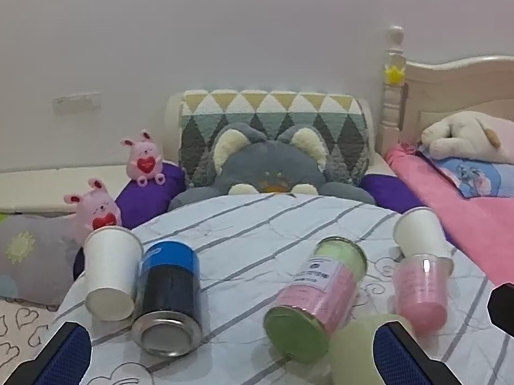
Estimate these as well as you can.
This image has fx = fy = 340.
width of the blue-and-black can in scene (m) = 0.057
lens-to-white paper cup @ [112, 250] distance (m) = 0.358
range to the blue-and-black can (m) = 0.284
